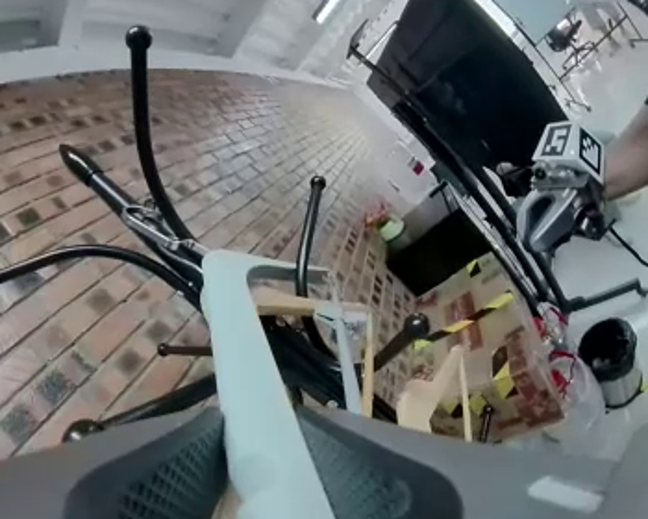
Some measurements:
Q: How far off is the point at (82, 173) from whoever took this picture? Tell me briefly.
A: About 0.7 ft.
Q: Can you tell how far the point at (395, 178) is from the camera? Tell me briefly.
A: 6.1 ft.
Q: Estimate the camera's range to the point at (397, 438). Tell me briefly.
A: About 0.3 ft.
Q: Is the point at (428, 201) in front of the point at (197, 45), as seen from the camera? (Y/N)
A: Y
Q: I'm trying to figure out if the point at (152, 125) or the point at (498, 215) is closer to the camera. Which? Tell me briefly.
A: Closer: the point at (152, 125)
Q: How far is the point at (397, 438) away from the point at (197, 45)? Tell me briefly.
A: I get 8.6 ft.
